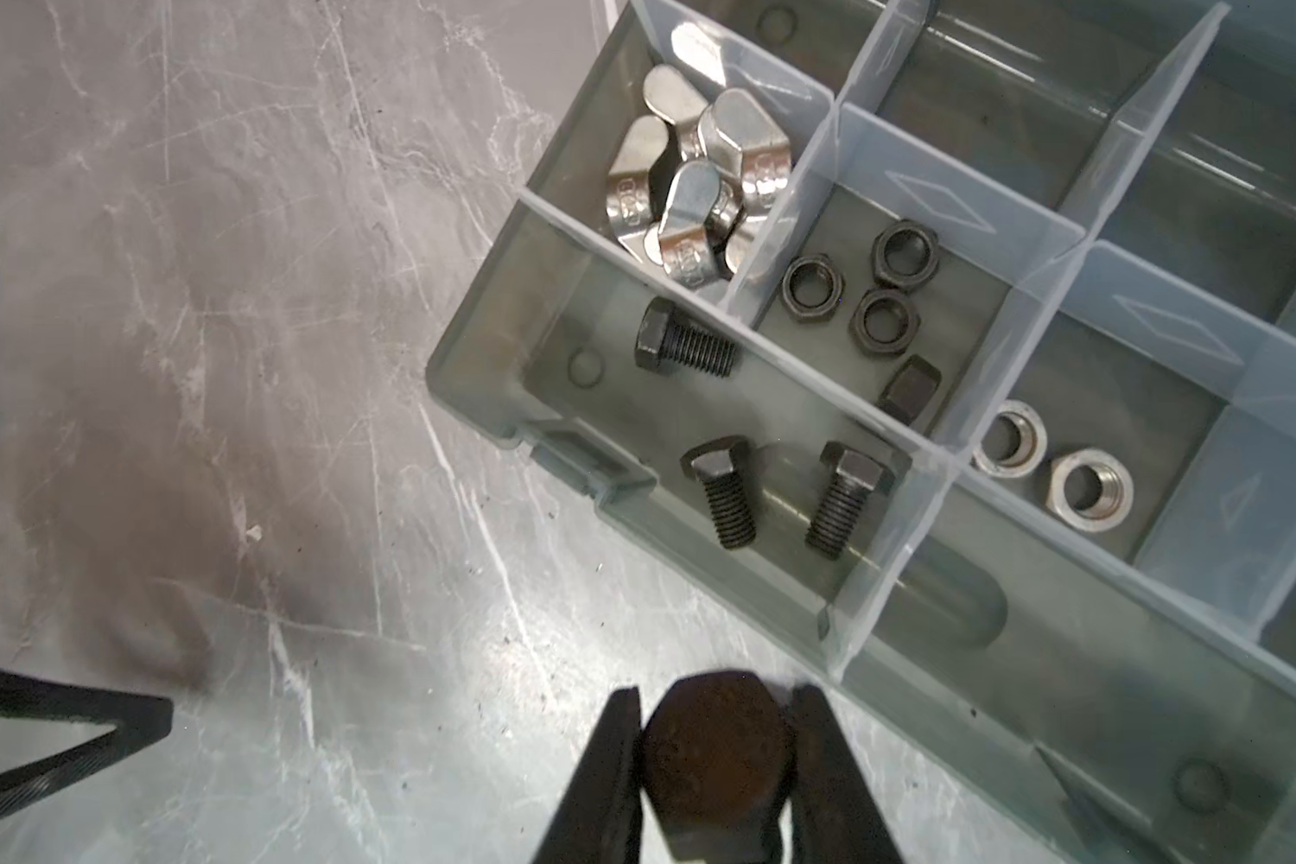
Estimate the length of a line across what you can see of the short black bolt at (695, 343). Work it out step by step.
True size ≈ 3.4 cm
Edges: (639, 330), (736, 354)
Size in pixels = √((736 − 639)² + (354 − 330)²) = 100 px
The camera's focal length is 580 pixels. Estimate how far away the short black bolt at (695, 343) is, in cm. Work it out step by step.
Depth = focal length × true size / size in pixels = 580 × 3.4 / 100 = 19.7 cm
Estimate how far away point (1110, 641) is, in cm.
18.8
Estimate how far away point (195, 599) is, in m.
0.250
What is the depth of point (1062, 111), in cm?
20.0
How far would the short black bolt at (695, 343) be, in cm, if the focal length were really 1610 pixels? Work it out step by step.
Depth = focal length × true size / size in pixels = 1610 × 3.4 / 100 = 54.7 cm
